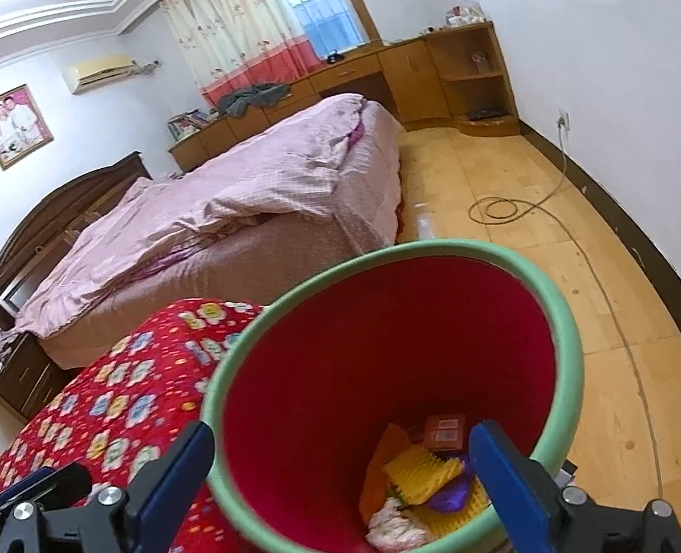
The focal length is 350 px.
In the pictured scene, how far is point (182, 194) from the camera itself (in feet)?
5.447

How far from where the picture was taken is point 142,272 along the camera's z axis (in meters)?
1.046

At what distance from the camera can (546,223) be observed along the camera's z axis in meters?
1.173

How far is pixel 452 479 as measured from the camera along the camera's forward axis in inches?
11.13

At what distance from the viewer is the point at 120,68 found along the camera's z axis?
8.346 ft

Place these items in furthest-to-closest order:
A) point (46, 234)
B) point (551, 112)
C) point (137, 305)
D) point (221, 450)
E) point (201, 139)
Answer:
point (201, 139) > point (46, 234) > point (551, 112) > point (137, 305) > point (221, 450)

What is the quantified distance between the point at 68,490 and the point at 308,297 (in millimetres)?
233

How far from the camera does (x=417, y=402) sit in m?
0.356

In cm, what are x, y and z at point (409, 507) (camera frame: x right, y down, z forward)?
(6.9, 22.3, 28.4)

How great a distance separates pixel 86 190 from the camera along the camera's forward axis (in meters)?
2.220

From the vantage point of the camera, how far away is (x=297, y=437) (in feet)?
0.944

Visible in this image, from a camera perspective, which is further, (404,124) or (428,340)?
(404,124)

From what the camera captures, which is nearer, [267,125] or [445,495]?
[445,495]

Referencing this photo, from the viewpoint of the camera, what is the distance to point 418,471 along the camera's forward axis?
30.6 cm

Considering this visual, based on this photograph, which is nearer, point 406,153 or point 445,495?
point 445,495

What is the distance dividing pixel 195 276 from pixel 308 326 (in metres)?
0.747

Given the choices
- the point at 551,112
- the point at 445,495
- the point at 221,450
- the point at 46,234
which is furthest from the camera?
the point at 46,234

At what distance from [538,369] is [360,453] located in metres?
0.228

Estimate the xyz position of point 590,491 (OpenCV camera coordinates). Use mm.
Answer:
(490, 390, 449)

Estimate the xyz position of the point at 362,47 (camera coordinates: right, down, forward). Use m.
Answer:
(0.202, -2.185, 2.797)

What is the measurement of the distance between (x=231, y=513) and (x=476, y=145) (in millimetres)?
2381

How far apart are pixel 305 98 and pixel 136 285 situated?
2.441 metres

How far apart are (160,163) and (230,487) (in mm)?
3716
